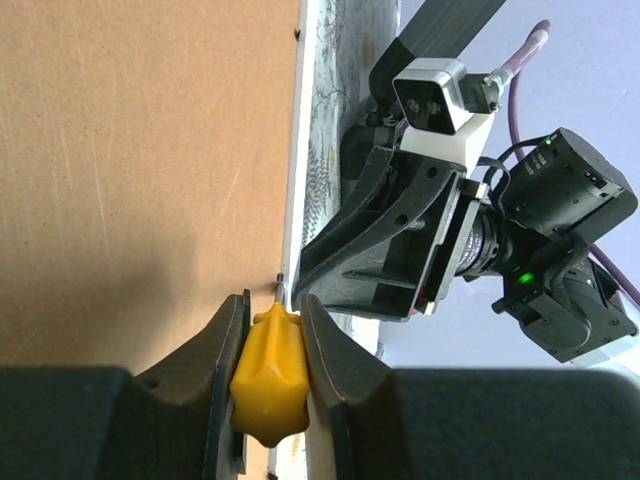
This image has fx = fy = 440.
Q: Find the depth of the point at (97, 412). Give it in m. No need to be exact.
A: I'd estimate 0.03 m.
Q: Depth reading at the point at (155, 202)? Give it in m. No need to be exact.
A: That's 0.13 m.
Q: What's the z-distance of the point at (586, 68) from the camera? Give it in m. No need to be exact.
A: Somewhere near 0.69 m.
Q: How far from the camera would you say the point at (253, 85) is? Give it in m. No need to be exact.
A: I'd say 0.20 m.
